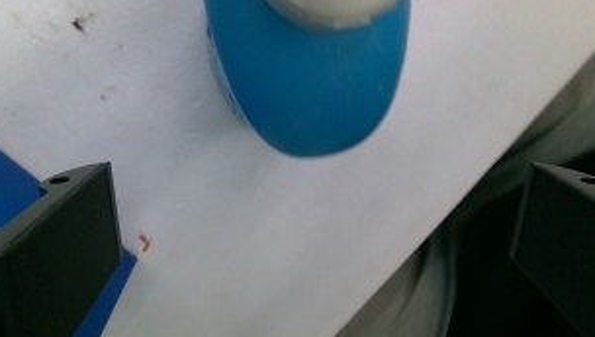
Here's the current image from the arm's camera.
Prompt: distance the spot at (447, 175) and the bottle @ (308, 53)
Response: Approximately 22.6 cm

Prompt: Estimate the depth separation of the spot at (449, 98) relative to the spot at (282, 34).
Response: Approximately 19.2 cm

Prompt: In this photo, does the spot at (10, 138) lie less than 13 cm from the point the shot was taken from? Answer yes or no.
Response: No

